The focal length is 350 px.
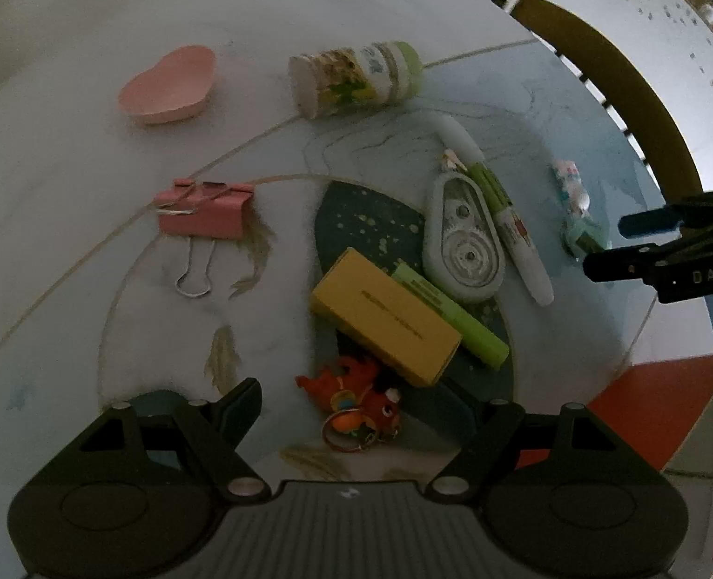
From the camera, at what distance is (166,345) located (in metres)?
0.165

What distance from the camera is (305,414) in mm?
171

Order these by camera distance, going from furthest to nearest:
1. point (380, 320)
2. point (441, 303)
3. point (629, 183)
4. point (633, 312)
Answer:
point (629, 183)
point (633, 312)
point (441, 303)
point (380, 320)

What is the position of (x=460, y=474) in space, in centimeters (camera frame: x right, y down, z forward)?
(2.1, 3.7, 6.1)

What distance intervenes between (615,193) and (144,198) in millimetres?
386

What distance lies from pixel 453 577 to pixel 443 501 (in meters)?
0.019

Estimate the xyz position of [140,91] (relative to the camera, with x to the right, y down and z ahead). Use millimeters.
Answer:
(-143, -134, 173)

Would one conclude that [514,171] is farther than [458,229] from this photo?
Yes

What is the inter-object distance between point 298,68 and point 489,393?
22.9 centimetres

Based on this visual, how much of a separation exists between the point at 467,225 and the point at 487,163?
2.73 inches

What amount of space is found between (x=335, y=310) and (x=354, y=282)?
0.051 ft

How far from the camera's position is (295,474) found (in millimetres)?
162

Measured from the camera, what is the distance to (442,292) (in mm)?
187

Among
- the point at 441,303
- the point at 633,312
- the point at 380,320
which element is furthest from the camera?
the point at 633,312

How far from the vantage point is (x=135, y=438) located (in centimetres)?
6.7

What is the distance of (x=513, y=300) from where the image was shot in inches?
8.13

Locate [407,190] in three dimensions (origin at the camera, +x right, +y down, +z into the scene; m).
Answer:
(0.032, -0.061, 0.210)

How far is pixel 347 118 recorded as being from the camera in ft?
0.707

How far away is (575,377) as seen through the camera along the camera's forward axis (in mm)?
205

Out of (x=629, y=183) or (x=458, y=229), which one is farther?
(x=629, y=183)

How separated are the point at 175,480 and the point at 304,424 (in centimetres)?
11.9

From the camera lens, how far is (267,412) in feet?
0.550

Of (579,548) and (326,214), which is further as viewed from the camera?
(326,214)
